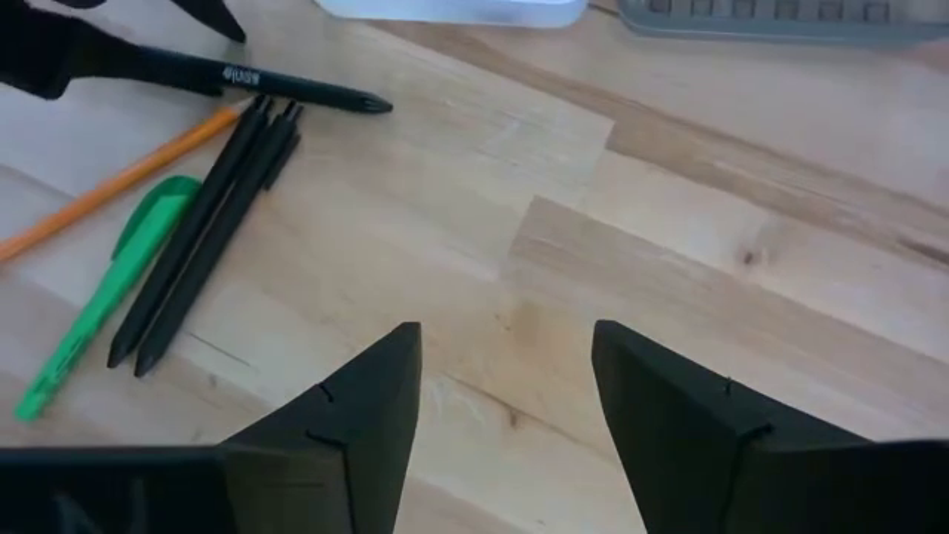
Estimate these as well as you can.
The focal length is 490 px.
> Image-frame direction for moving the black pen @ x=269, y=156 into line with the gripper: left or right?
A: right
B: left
A: right
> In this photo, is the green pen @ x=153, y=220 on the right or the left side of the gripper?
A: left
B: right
A: left
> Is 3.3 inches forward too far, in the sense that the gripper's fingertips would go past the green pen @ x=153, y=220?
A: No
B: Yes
A: No
